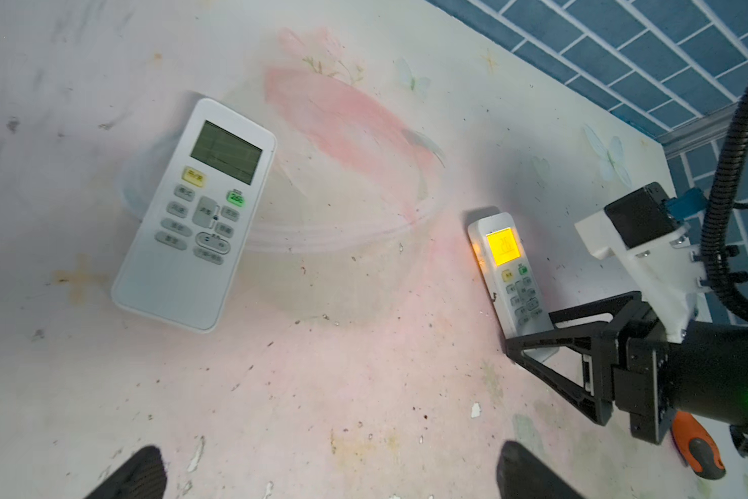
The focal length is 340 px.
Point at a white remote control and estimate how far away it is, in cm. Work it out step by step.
Pixel: (176, 272)
Opposite edges: (159, 319), (236, 113)
Size in the image = sqrt((236 - 159)^2 + (319 - 113)^2) = 220 px
Real size ≈ 13.0 cm
Depth = focal length * real size / size in the image = 340 * 13.0 / 220 = 20.1 cm
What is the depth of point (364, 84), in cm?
30.8
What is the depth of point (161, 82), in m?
0.22
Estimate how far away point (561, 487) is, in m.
0.07
